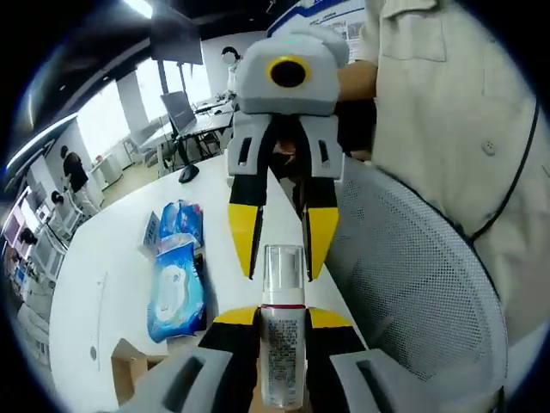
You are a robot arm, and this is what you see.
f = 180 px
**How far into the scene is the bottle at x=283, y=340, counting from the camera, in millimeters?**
around 87 millimeters

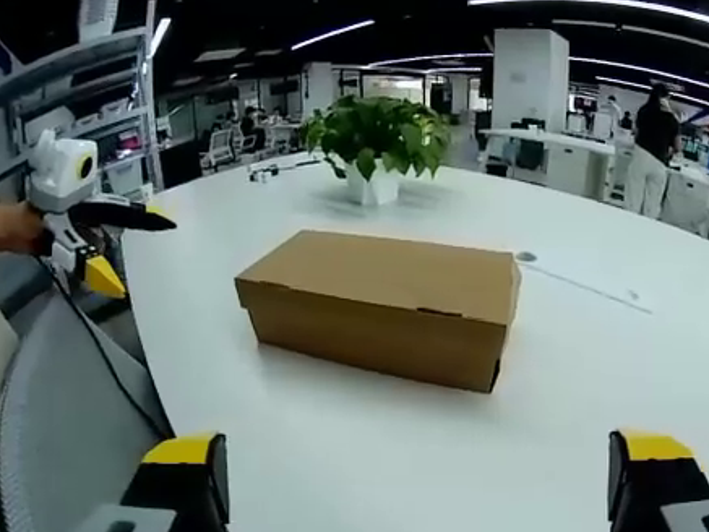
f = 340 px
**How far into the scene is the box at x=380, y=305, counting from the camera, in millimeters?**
around 308 millimeters

